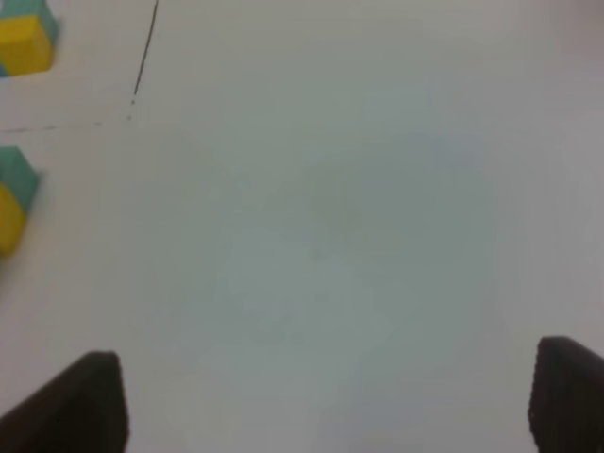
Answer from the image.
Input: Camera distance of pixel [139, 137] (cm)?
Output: 50.5
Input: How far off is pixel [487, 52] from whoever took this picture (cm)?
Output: 53.8
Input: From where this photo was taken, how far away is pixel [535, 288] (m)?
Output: 0.386
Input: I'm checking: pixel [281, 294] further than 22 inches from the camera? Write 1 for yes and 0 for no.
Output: 0
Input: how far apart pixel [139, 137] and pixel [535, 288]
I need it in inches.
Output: 13.6
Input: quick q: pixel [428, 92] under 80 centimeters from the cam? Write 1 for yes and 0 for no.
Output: 1
